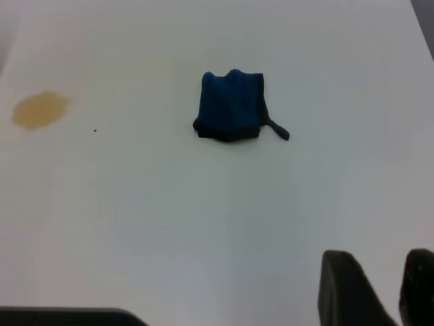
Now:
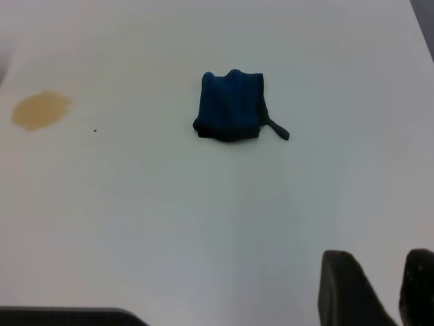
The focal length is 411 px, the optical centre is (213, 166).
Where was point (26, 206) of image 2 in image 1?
[26, 206]
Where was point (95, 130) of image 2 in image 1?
[94, 130]
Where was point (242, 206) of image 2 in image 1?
[242, 206]
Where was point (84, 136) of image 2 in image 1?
[84, 136]
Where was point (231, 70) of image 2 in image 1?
[231, 70]
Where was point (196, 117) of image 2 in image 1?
[196, 117]
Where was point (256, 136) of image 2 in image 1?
[256, 136]
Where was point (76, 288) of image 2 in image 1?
[76, 289]
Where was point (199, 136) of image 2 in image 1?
[199, 136]
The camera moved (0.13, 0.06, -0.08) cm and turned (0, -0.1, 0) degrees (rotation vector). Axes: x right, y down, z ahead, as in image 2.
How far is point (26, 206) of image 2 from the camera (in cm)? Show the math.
Same point in image 1: (26, 206)
Lens distortion: small
Without the rotation = (26, 206) rotated by (0, 0.1, 0) degrees = (27, 206)
Shift in x = 27 - 26 = 1 px, too small to triangulate
Estimated depth ≈ 52.4 cm
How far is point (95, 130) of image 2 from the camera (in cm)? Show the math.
Same point in image 1: (94, 130)
Lens distortion: small
Without the rotation = (94, 130) rotated by (0, 0.1, 0) degrees = (95, 130)
Shift in x = 95 - 95 = 0 px, too small to triangulate
Estimated depth ≈ 58.8 cm
